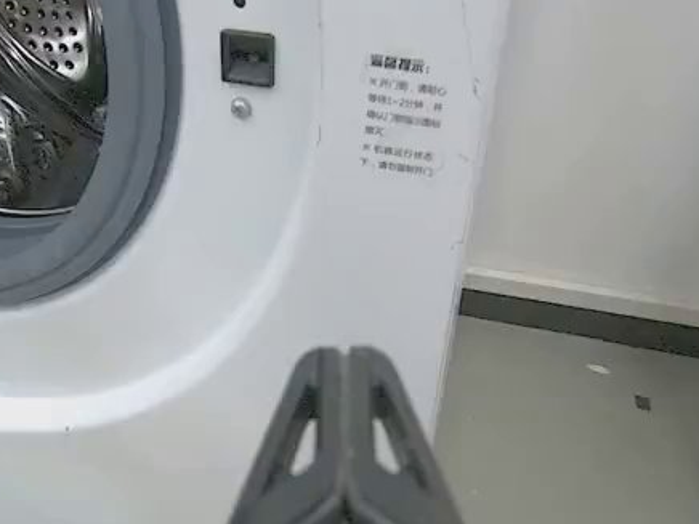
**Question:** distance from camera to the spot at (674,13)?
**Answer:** Its depth is about 750 mm.

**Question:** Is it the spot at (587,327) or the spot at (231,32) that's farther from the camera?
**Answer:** The spot at (587,327) is farther.

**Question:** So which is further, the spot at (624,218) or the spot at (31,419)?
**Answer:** The spot at (624,218) is more distant.

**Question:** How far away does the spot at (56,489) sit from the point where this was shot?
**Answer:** It's roughly 492 mm from the lens.

